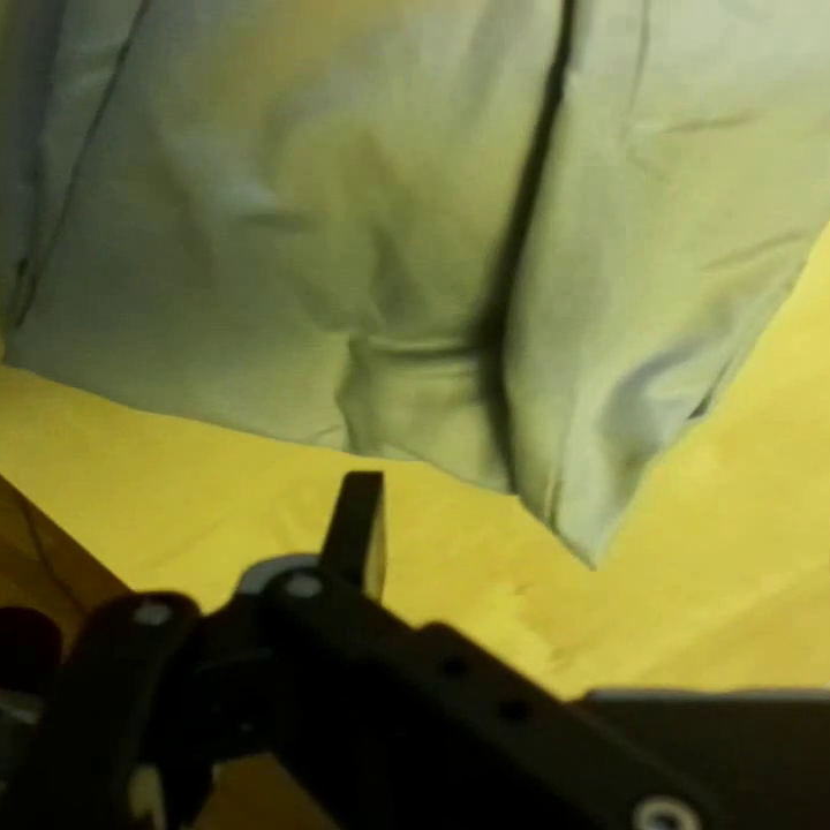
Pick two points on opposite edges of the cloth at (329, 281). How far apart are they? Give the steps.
Actual size ~ 28.4 cm
Opposite edges: (0, 281), (793, 281)
Size in pixels = 793 - 0 = 793 px
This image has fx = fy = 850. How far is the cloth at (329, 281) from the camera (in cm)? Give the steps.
Distance = focal length * actual size / size in pixels = 850 * 28.4 / 793 = 30.4 cm
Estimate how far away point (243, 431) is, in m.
0.315
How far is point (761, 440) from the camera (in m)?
0.360
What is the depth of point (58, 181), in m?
0.272
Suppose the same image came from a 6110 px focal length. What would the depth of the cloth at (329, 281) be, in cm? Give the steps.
Distance = focal length * actual size / size in pixels = 6110 * 28.4 / 793 = 218.8 cm
